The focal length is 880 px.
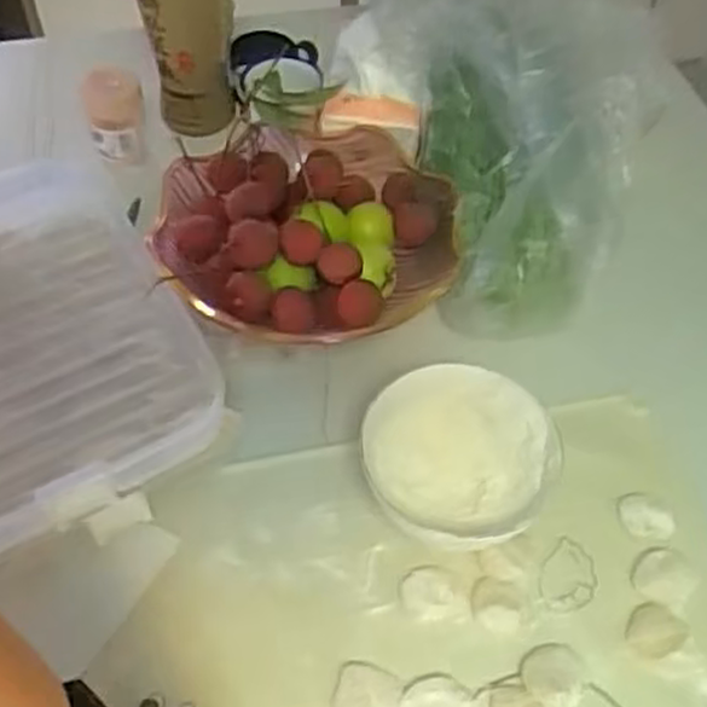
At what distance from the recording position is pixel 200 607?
56.9cm

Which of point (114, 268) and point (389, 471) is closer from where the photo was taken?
point (389, 471)

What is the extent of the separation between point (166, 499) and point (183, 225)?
0.219 meters

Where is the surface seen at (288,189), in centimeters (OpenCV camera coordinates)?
(-5.2, -13.2, 70.9)

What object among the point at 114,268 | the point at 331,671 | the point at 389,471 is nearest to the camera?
the point at 331,671

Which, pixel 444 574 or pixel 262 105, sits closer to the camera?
pixel 444 574

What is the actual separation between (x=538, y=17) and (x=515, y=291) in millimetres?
220

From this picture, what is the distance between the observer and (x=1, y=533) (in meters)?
0.526

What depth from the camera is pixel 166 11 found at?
712mm

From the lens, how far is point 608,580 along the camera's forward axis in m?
0.582

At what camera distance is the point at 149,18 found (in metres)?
0.721

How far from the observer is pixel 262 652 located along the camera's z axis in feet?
1.810

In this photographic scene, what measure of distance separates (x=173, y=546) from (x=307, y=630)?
10.6 cm

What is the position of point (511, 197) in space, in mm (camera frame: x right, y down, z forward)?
(125, -123, 692)

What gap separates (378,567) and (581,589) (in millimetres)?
134

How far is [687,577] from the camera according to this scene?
0.577 meters

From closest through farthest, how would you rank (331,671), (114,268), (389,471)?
(331,671) → (389,471) → (114,268)

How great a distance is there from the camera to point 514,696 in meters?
0.530

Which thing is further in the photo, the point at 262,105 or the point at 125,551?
the point at 262,105

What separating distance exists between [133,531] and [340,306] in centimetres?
21.5

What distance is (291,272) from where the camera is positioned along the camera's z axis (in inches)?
26.18

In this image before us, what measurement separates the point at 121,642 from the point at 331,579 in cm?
13.6

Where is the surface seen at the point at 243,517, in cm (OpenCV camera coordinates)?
(-7.5, 11.1, 60.2)
